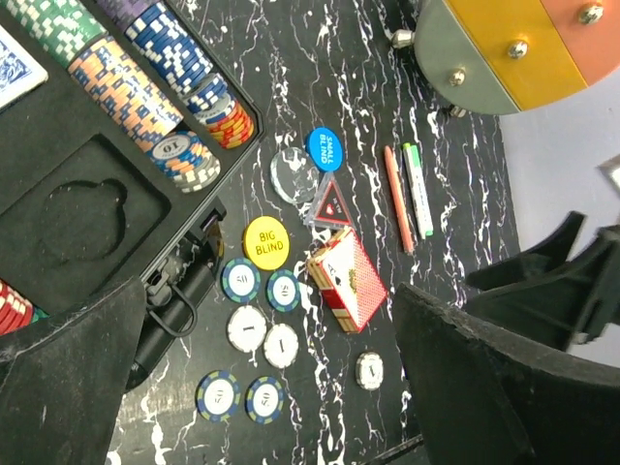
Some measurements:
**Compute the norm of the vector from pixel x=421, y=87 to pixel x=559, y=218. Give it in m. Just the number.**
0.372

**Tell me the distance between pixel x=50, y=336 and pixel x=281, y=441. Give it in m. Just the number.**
0.334

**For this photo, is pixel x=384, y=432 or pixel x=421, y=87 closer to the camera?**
pixel x=384, y=432

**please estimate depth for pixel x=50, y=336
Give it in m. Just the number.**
0.086

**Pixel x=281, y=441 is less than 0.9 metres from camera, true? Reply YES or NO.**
YES.

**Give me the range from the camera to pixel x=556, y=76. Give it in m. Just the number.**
0.561

